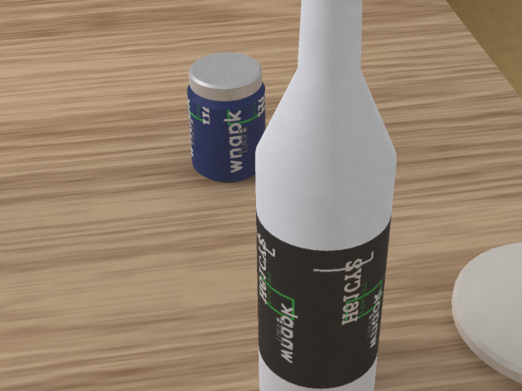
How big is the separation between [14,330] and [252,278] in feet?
0.581

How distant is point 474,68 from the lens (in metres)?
0.930

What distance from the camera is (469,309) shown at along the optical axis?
2.064 ft

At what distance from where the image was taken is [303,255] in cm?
47.8

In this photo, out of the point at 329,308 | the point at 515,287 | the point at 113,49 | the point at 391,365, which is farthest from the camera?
the point at 113,49

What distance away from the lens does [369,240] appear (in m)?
0.479

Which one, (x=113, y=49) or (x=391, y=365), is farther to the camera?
(x=113, y=49)

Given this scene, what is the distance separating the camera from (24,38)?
99.5cm

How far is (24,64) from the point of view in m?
0.947

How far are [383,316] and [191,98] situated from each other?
241 mm

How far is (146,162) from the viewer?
80.1cm

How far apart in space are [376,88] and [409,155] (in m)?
0.121

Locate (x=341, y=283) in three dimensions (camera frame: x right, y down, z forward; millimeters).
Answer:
(44, 48, 489)

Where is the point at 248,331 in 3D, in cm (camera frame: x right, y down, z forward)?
(-0.9, 9.6, 63.4)

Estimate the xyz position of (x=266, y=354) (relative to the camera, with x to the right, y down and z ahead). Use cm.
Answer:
(0.3, 9.8, 54.9)

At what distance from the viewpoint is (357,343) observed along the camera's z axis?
20.65 inches

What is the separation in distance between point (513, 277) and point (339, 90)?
284 mm

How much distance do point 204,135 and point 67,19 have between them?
0.371m

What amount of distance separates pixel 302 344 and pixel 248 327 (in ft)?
0.399

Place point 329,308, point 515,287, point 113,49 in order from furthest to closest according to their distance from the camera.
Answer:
1. point 113,49
2. point 515,287
3. point 329,308

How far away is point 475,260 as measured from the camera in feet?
2.199
